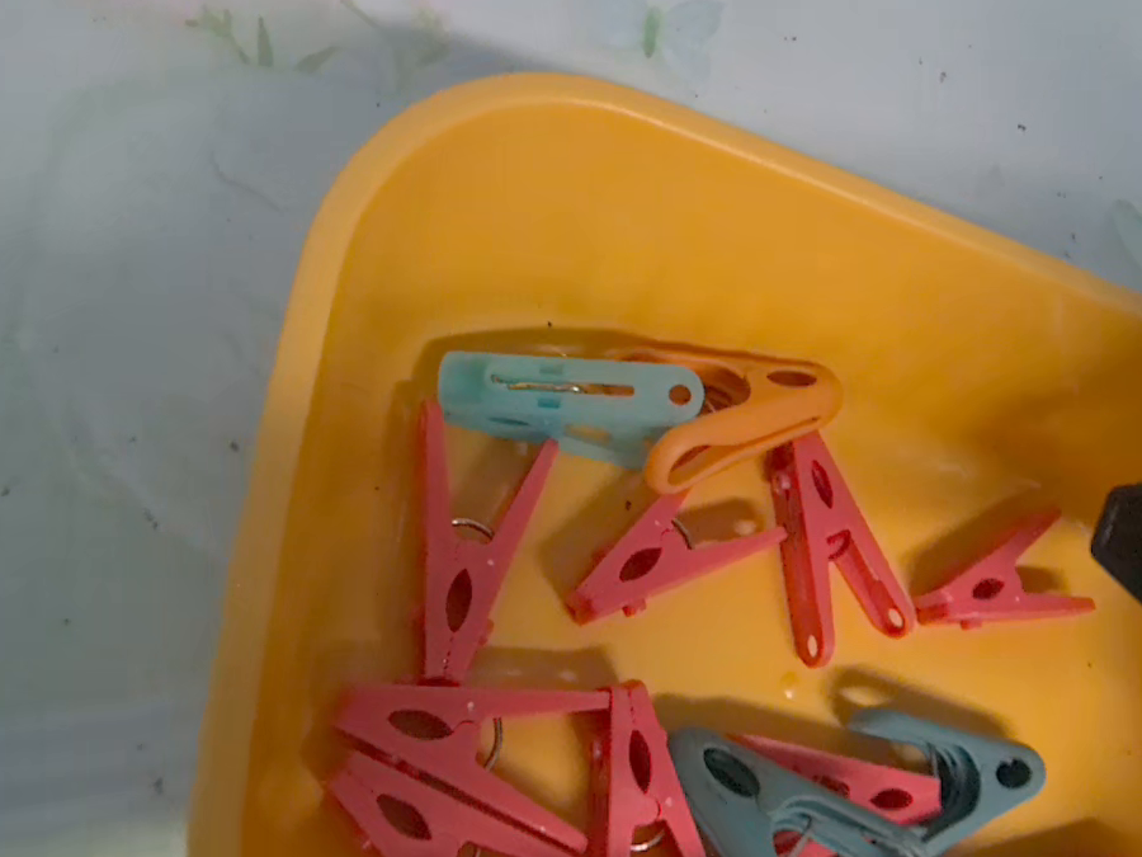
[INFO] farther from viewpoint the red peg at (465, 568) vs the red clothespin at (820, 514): red clothespin
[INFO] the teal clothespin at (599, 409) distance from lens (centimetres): 19.0
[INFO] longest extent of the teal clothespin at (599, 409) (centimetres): 5.6
